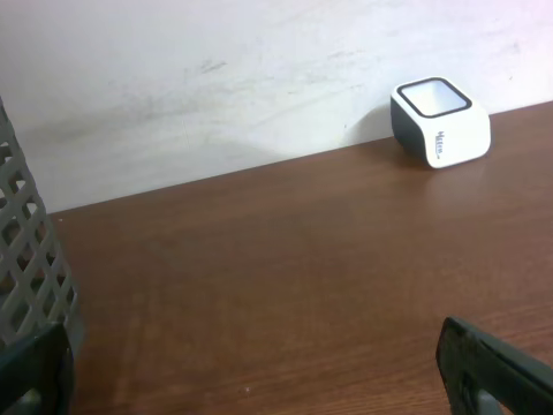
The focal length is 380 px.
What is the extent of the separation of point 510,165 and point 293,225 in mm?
286

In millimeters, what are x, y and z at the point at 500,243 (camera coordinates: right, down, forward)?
(213, 35, 364)

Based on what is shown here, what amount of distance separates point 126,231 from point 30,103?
0.25 metres

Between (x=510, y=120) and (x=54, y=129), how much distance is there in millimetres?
718

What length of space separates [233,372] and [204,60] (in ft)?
1.44

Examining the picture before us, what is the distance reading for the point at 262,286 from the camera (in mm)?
373

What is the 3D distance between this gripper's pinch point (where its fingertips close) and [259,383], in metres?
0.21

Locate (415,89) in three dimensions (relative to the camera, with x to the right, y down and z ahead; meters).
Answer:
(0.197, -0.168, 0.542)

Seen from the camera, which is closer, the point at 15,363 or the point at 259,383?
the point at 15,363

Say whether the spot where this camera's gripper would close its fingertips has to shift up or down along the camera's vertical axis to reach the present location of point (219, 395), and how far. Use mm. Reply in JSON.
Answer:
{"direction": "down", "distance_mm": 107}

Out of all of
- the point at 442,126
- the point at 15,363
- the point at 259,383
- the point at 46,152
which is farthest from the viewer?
the point at 46,152

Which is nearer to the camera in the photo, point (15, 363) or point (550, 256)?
point (15, 363)

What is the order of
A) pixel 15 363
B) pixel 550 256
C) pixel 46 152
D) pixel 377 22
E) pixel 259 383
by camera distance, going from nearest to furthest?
pixel 15 363, pixel 259 383, pixel 550 256, pixel 377 22, pixel 46 152

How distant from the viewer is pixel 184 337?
33.3cm

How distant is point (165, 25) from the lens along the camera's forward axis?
524 mm

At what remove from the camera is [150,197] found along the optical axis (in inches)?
24.10

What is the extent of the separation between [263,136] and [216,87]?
0.11 m

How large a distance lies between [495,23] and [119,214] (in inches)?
24.97

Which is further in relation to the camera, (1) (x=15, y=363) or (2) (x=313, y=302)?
(2) (x=313, y=302)

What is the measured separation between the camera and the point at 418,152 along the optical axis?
523 millimetres

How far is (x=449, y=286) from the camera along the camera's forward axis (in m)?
0.33

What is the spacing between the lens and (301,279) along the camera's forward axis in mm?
371

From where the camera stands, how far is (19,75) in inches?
21.01

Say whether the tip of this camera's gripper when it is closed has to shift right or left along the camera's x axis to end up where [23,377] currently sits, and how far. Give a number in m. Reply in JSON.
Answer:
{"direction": "left", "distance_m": 0.047}

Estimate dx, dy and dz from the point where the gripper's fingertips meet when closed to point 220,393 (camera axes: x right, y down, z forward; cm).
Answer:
(-3.6, 10.6, 18.3)

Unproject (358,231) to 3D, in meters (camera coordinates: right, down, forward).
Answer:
(0.092, 0.027, 0.425)

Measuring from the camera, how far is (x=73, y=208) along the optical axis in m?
0.64
